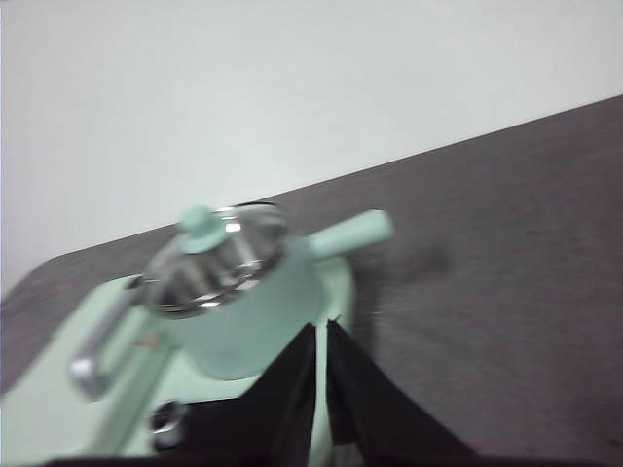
How far do I need to slide sideways to line up with the lid at <224, 250>?
[A] right: 3.5 inches [B] left: 3.5 inches
[B] left: 3.5 inches
how far ahead along the gripper direction is the lid at <224, 250>
[A] 10.6 inches [B] 22.4 inches
[A] 10.6 inches
